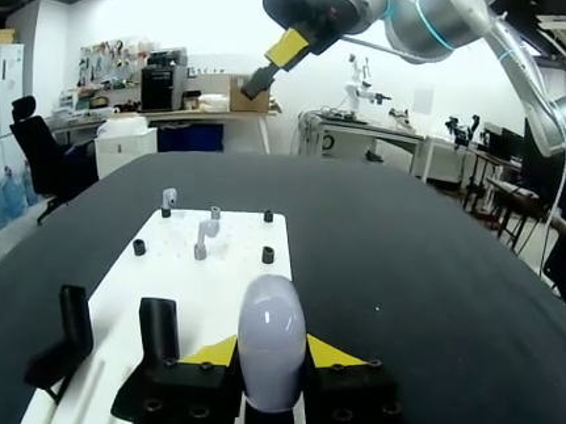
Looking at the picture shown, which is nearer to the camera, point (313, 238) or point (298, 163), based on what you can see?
point (313, 238)

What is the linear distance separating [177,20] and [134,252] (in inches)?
129.14

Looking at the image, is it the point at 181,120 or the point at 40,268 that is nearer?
the point at 40,268

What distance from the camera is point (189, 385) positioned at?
6.5 centimetres

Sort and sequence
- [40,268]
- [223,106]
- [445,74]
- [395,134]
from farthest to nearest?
[445,74] > [223,106] > [395,134] > [40,268]

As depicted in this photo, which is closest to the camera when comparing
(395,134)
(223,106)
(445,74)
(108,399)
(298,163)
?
(108,399)

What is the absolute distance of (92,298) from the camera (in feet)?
0.554

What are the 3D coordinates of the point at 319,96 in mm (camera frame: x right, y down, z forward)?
(398, -1252, 2799)

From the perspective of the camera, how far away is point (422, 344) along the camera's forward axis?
0.170 metres

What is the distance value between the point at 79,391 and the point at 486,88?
4.226m

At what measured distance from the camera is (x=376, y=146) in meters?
3.110

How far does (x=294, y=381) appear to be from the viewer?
8.6 centimetres

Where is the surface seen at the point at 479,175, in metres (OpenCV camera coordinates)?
(2.377, -0.493, 2.722)

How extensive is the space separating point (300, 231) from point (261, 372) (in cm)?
23.6

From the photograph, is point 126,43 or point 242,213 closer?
point 242,213

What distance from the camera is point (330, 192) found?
44.9cm

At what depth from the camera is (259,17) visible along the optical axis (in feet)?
8.092

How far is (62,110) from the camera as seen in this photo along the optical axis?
2.301 meters

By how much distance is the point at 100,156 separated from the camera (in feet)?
5.958

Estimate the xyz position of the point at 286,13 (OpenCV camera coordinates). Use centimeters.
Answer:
(0.7, -25.4, 28.7)

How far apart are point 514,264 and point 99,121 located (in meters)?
2.963

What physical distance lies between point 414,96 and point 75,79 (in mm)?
4105

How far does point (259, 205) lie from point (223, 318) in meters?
0.214
